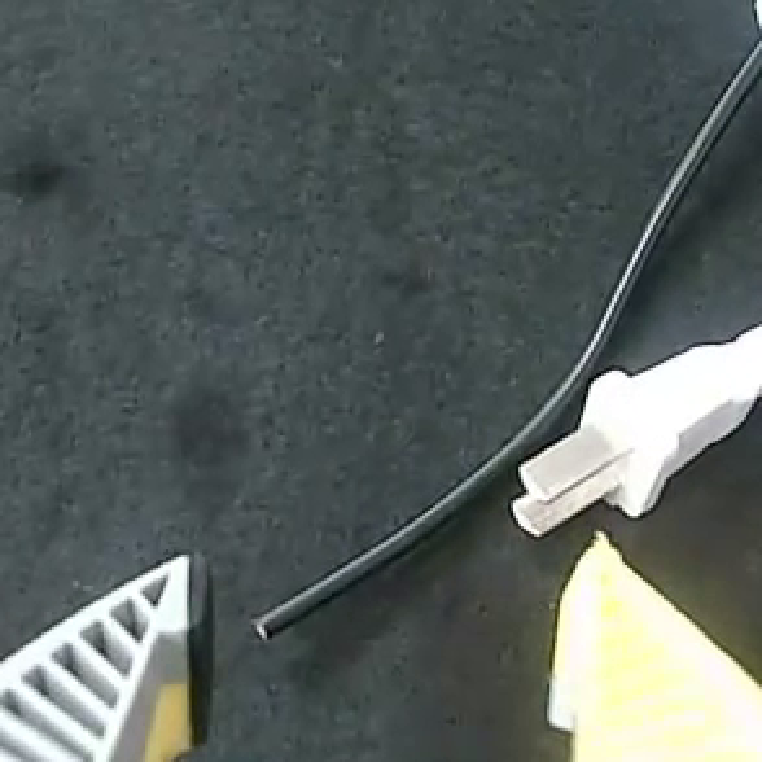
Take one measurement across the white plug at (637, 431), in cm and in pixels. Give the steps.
True size: about 4.5 cm
Edges: (527, 529), (756, 327)
Size in pixels = sqrt((756 - 527)^2 + (529 - 327)^2) = 305 px
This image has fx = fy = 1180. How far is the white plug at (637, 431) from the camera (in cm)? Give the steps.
Depth = focal length * true size / size in pixels = 1180 * 4.5 / 305 = 17.4 cm
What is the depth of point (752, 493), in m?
0.170
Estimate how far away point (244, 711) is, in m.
0.170
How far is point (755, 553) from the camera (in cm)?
16.7
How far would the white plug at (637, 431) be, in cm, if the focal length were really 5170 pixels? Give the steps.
Depth = focal length * true size / size in pixels = 5170 * 4.5 / 305 = 76.3 cm
